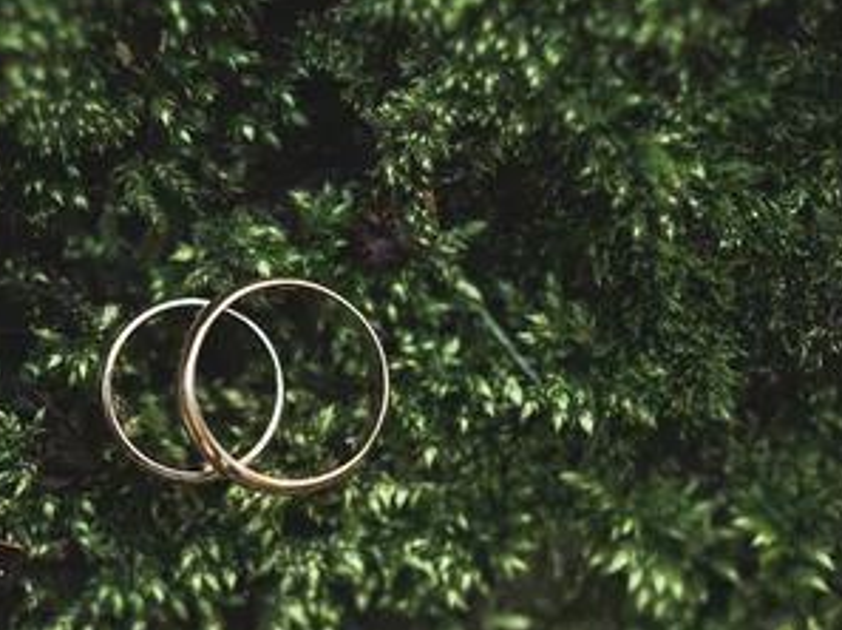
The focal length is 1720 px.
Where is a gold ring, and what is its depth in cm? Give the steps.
Location: (239, 463)
Opposite edges: (182, 353), (375, 438)
Size in pixels = √((375 − 182)² + (438 − 353)²) = 211 px
Real size ≈ 2.1 cm
Depth = focal length × real size / size in pixels = 1720 × 2.1 / 211 = 17.1 cm
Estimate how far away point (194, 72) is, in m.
0.171
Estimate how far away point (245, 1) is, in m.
0.168
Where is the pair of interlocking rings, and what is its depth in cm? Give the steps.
Location: (197, 412)
Opposite edges: (100, 390), (389, 398)
Size in pixels = √((389 − 100)² + (398 − 390)²) = 289 px
Real size ≈ 2.9 cm
Depth = focal length × real size / size in pixels = 1720 × 2.9 / 289 = 17.3 cm
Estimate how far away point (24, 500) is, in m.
0.183
